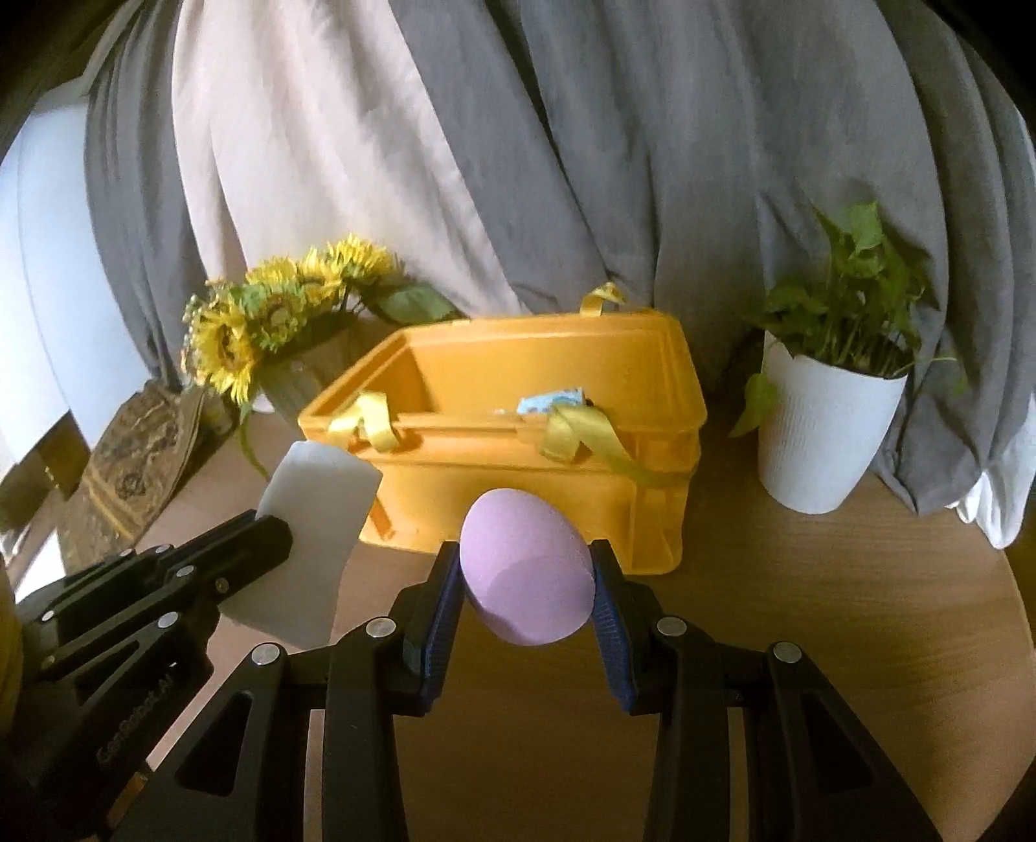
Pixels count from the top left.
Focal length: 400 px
proximity winner the white plant pot seen at column 822, row 436 vs the pink egg-shaped sponge seen at column 526, row 565 = the pink egg-shaped sponge
the pink egg-shaped sponge seen at column 526, row 565 width, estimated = 34 mm
the pink egg-shaped sponge seen at column 526, row 565 / the white plant pot seen at column 822, row 436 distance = 281 mm
